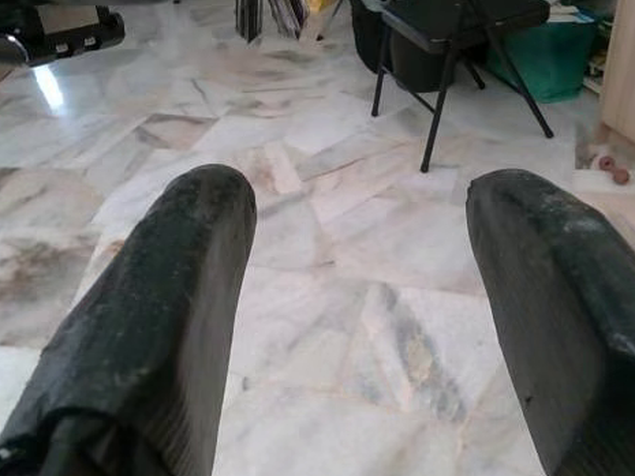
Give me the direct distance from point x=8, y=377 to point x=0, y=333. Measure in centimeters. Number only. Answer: 15.2
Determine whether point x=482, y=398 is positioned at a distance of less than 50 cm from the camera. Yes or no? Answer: no
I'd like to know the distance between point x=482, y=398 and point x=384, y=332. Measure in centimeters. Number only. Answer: 24.2
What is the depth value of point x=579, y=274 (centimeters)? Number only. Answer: 6.2
